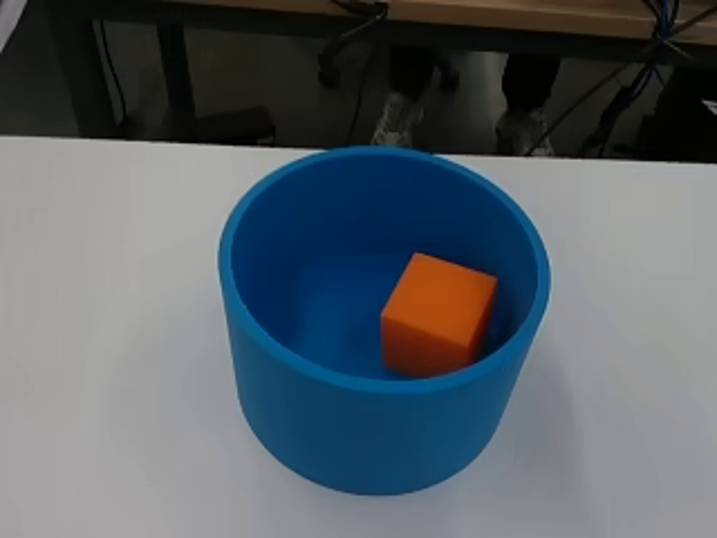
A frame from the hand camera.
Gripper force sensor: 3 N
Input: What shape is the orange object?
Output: A cube
Input: Check which of the point at x=552, y=43 and the point at x=590, y=209 is farther from the camera.
Output: the point at x=552, y=43
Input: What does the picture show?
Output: A round blue container with an orange cube inside sits on a white surface, with a desk, cables and someone's feet in the background.
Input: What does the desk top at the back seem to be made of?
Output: Wood
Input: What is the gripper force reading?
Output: 3 N
Input: Which is farther from the spot the photo was taken from, the blue container located at x=337, y=420 or the point at x=63, y=469?
Output: the point at x=63, y=469
